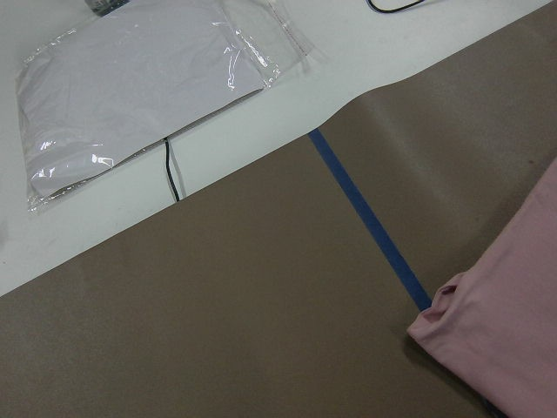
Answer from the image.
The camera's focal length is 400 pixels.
the spot at pixel (x=473, y=305)/the spot at pixel (x=10, y=248) farther from lens: The spot at pixel (x=10, y=248).
the spot at pixel (x=226, y=249) depth estimate: 328 mm.
farthest of the spot at pixel (x=384, y=335) and the spot at pixel (x=43, y=162): The spot at pixel (x=43, y=162).
